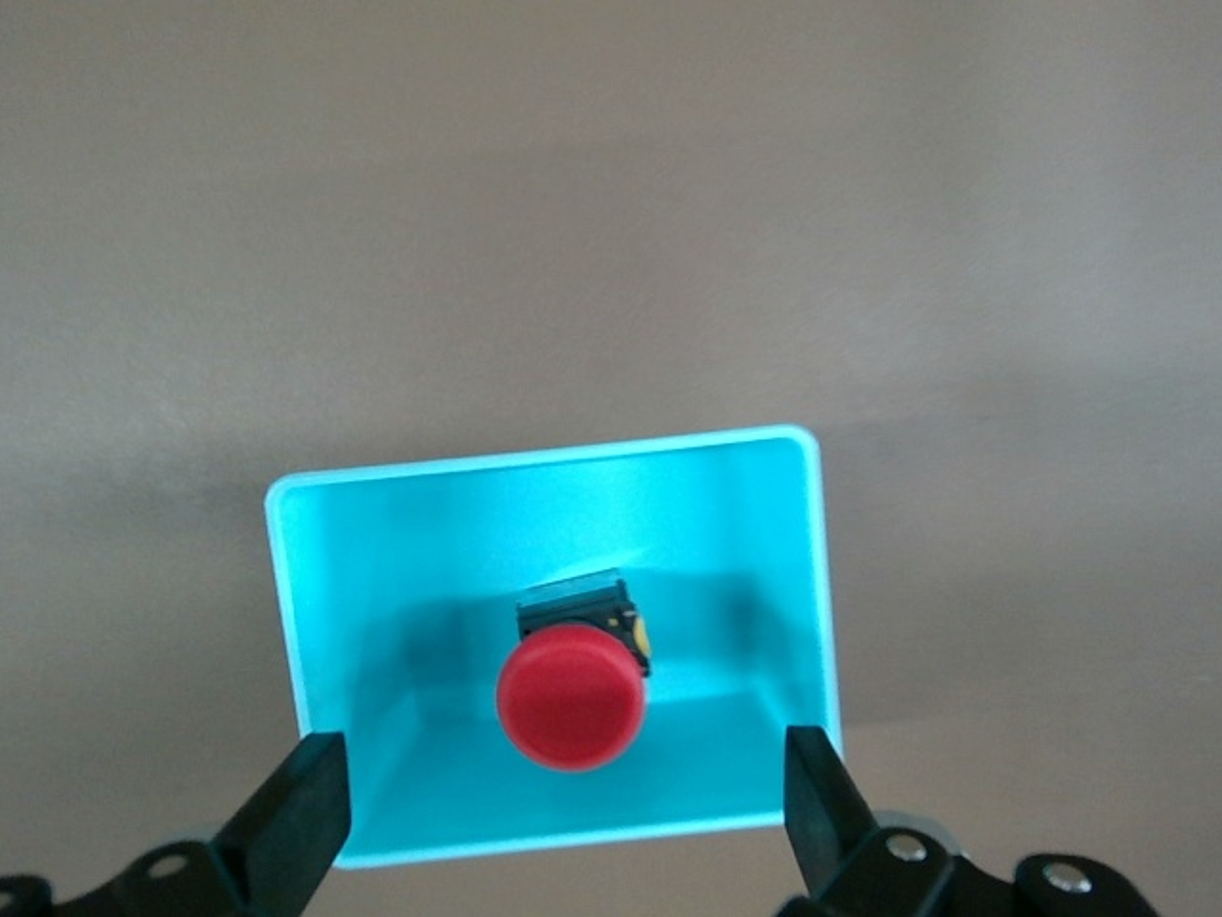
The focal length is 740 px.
### How wide is the red button at pixel (569, 692), so I know how far to open the claw? Use mm.
37 millimeters.

